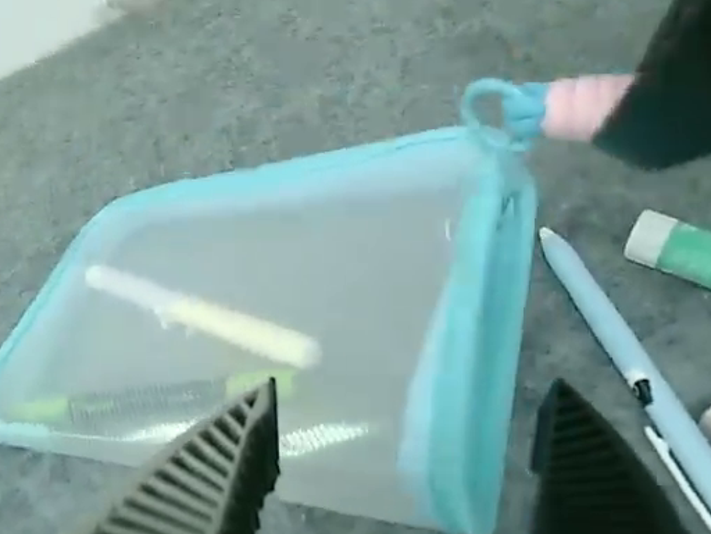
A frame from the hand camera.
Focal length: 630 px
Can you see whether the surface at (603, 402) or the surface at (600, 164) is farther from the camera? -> the surface at (600, 164)
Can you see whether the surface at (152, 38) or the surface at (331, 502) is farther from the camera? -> the surface at (152, 38)
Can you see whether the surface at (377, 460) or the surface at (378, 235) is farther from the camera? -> the surface at (378, 235)
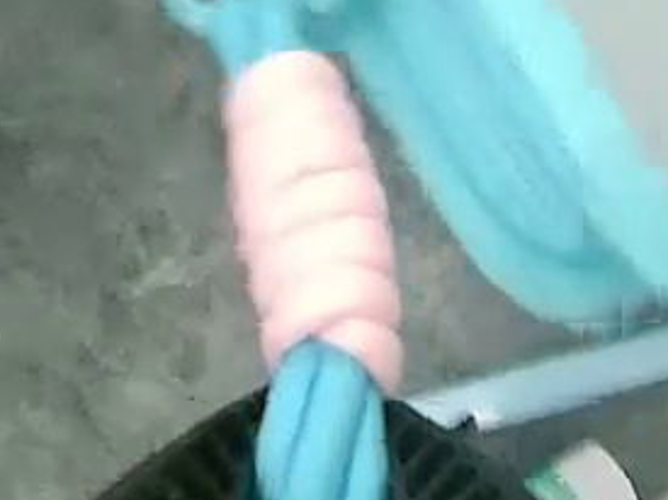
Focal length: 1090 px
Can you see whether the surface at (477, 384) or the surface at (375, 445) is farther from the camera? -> the surface at (477, 384)
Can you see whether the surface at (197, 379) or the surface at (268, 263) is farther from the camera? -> the surface at (197, 379)
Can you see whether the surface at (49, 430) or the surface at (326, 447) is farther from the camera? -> the surface at (49, 430)
